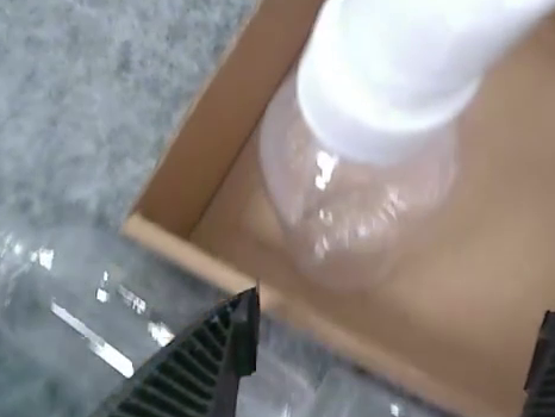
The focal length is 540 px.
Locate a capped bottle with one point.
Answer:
[374, 117]

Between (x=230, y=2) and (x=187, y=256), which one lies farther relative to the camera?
(x=230, y=2)

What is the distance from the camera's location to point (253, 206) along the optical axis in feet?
0.729

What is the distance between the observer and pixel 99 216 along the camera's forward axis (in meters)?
0.211

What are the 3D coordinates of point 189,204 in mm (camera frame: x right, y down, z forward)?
(-33, -2, 209)

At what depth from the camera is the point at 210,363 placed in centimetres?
10.5

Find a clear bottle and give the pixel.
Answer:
(50, 293)

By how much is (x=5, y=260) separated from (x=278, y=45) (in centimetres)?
13.3

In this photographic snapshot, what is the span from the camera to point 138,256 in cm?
20.4

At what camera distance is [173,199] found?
0.648 feet

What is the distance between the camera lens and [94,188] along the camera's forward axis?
0.216m

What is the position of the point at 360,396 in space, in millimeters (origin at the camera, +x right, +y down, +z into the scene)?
(28, 63, 177)

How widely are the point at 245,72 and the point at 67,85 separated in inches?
3.06

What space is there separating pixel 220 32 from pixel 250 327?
6.17 inches

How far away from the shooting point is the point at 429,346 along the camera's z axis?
0.659 ft

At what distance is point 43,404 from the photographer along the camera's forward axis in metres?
0.191

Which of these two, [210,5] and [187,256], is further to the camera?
[210,5]

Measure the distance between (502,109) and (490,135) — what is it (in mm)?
14

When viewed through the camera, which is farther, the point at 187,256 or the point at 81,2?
the point at 81,2
